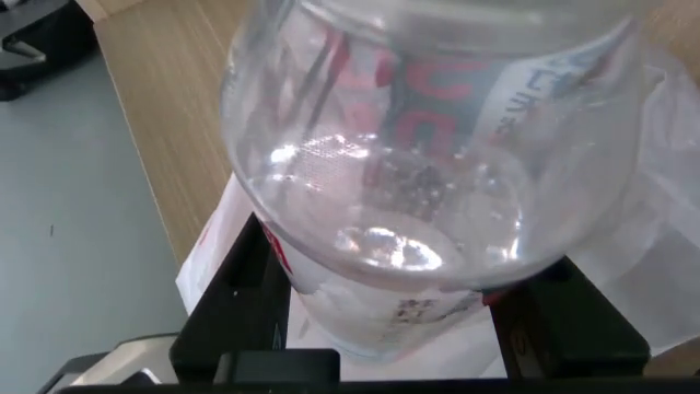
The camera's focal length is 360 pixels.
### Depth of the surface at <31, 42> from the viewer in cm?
118.5

